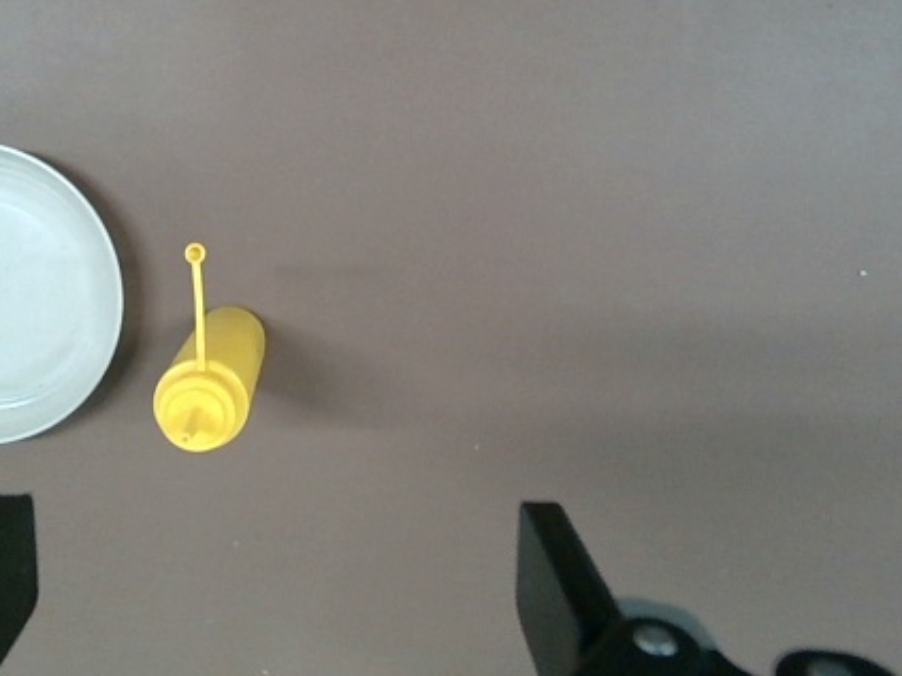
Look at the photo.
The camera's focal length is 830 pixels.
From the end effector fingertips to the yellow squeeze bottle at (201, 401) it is 24.6 centimeters.
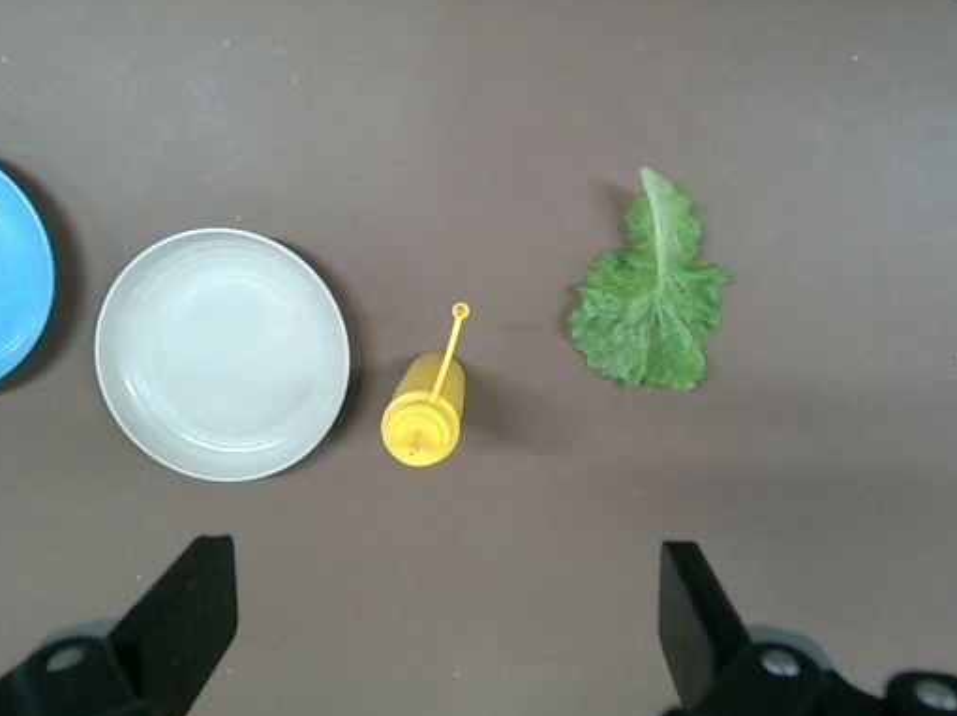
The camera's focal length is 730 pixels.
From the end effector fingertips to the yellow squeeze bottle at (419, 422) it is 27.0 centimeters.
